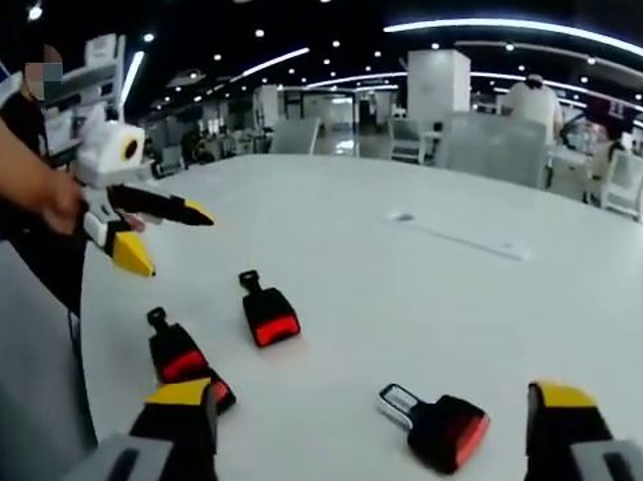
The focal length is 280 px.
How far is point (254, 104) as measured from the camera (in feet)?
19.468

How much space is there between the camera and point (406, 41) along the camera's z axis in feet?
14.353

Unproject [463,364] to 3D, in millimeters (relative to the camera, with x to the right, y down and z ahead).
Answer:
(131, 116, 221)

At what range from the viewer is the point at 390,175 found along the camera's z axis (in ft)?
3.111

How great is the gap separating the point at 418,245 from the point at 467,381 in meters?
0.274

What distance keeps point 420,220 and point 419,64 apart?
525.0 cm

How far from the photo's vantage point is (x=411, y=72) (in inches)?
176.54

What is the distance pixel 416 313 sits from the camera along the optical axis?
0.297 meters

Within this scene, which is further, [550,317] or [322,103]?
[322,103]

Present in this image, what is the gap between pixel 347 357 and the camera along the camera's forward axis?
0.250 metres

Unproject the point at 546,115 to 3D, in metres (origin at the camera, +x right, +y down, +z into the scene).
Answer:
(1.945, -1.202, 1.753)

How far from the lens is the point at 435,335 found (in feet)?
0.859

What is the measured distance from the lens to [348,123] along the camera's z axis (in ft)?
19.940

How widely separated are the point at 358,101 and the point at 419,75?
1824 mm

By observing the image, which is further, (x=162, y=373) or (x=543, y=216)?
(x=543, y=216)

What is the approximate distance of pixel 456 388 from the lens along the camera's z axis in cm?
19.9

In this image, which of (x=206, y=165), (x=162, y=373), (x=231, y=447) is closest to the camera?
(x=231, y=447)

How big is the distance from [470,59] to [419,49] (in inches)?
42.15

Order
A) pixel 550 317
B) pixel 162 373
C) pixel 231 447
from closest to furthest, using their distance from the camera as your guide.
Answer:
pixel 231 447
pixel 162 373
pixel 550 317

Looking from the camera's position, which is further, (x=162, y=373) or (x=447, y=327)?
(x=447, y=327)

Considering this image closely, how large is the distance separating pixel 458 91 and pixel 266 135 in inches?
153.16

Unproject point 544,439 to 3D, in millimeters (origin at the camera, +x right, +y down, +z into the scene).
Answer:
(66, 60, 49)

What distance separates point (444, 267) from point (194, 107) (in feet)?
22.917
